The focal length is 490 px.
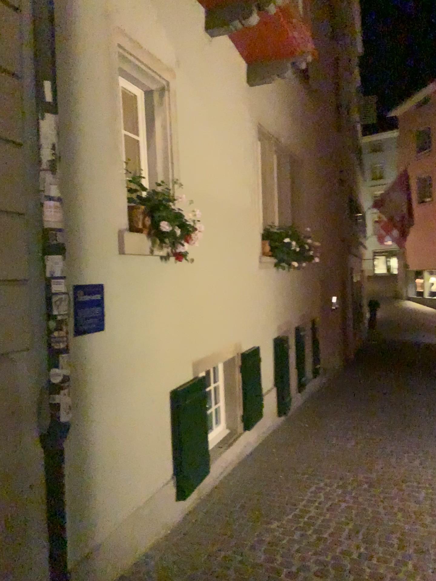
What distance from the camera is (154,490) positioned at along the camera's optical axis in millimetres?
3314

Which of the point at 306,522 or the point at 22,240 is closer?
the point at 22,240

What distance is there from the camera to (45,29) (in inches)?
93.2

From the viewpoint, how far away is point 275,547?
3221mm

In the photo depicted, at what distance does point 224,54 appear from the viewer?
4.82 metres

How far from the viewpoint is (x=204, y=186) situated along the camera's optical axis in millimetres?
4328

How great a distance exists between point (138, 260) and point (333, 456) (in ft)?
10.1

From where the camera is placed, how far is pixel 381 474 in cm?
445

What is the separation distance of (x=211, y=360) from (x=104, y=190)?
2.11 metres

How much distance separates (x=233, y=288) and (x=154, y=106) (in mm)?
2005

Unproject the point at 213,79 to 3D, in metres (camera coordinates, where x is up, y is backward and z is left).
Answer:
(1.91, -4.53, 0.03)

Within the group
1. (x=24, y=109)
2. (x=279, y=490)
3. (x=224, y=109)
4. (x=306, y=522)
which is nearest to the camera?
(x=24, y=109)

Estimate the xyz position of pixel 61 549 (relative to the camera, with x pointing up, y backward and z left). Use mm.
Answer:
(-1320, -2418, 775)

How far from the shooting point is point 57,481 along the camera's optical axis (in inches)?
95.0

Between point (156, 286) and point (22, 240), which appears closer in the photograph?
point (22, 240)

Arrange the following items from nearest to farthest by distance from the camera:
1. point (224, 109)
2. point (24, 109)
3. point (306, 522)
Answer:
point (24, 109) → point (306, 522) → point (224, 109)

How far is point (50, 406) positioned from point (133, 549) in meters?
1.30

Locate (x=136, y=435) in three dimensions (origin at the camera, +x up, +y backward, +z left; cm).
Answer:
(-97, -311, 52)

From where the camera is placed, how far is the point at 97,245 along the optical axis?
9.18ft

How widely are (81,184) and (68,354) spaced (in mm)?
936

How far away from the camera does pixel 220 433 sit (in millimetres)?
4789

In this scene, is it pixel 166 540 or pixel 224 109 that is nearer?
pixel 166 540

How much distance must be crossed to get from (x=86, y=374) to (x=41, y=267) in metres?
0.71
